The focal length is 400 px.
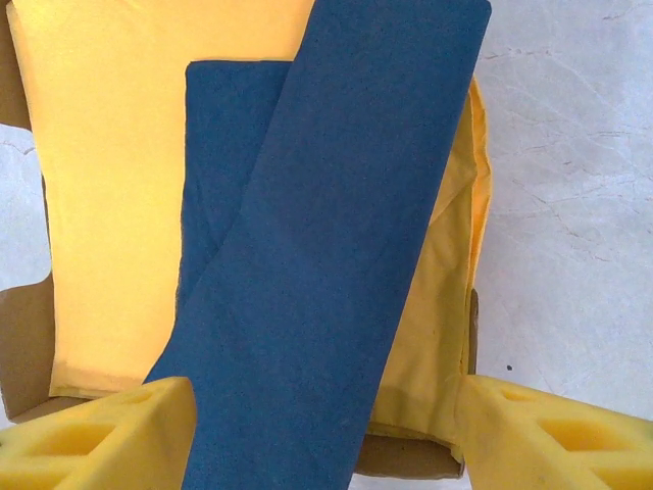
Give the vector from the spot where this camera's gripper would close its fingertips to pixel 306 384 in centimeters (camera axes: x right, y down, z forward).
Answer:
(-0.6, 1.5, 5.2)

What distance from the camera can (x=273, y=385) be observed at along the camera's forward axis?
14.6 centimetres

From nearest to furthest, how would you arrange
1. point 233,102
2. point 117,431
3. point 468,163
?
point 117,431 < point 468,163 < point 233,102

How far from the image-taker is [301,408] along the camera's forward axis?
5.63 inches

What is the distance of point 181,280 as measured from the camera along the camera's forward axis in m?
0.18

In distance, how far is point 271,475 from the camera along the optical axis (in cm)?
13.9

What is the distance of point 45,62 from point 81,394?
164 mm

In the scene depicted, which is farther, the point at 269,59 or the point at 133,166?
the point at 133,166

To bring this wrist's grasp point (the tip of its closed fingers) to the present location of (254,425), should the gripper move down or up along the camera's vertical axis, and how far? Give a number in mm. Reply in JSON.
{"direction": "down", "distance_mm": 30}

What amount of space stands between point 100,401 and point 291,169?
104 millimetres

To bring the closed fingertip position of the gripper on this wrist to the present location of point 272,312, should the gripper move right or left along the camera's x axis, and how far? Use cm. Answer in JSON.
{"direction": "left", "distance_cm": 2.0}

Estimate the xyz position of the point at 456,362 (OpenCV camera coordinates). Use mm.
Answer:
(50, 42, 146)

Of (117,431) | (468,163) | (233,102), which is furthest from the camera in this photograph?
(233,102)

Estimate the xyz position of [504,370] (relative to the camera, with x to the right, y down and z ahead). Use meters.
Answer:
(0.083, 0.056, 0.180)

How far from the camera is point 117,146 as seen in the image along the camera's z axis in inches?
7.37

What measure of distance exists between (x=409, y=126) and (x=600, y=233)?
9.7 cm

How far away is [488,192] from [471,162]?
1.2cm

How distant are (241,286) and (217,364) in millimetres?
32

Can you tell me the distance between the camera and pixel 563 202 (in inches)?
6.60

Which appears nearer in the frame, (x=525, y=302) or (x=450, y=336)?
(x=450, y=336)

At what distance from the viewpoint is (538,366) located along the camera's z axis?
0.576ft

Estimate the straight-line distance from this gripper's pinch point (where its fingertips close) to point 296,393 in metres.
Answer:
0.06

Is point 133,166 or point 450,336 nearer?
point 450,336

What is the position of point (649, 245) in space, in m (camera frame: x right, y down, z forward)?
(0.133, 0.000, 0.160)

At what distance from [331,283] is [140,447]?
0.10 meters

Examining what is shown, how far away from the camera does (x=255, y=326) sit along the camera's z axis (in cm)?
15.7

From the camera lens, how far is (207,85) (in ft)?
0.56
